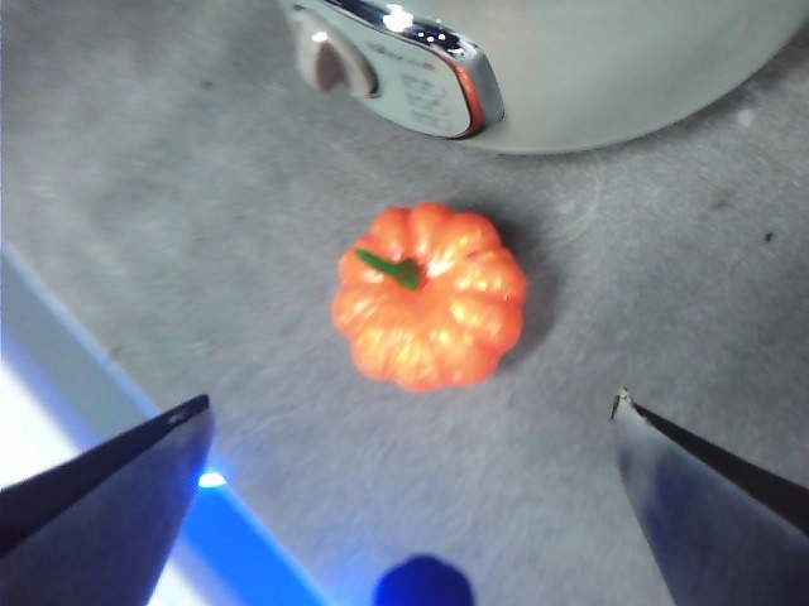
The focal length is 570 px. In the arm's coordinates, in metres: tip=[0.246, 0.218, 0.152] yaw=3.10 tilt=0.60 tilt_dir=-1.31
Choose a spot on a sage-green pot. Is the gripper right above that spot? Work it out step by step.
Sage-green pot: at (632, 65)
Spot straight below the gripper: (471, 414)
Error right in the image: about 0.062 m
Error up in the image: about 0.113 m
Image right, in the arm's axes = (cos(yaw), sin(yaw)) = (cos(3.10), sin(3.10)) = (-0.999, 0.042)
Image up, in the arm's axes = (-sin(yaw), cos(yaw)) = (-0.042, -0.999)
Move = error right * image right + error up * image up = 0.062 * (-0.999, 0.042) + 0.113 * (-0.042, -0.999) = (-0.067, -0.110) m
New position = tip + move = (0.246, 0.218) + (-0.067, -0.110) = (0.179, 0.108) m
Distance to move = sqrt((-0.067)^2 + (-0.110)^2) = 0.129 m
Lined up (within 0.02 m)? 0.129 >= 0.02, so no
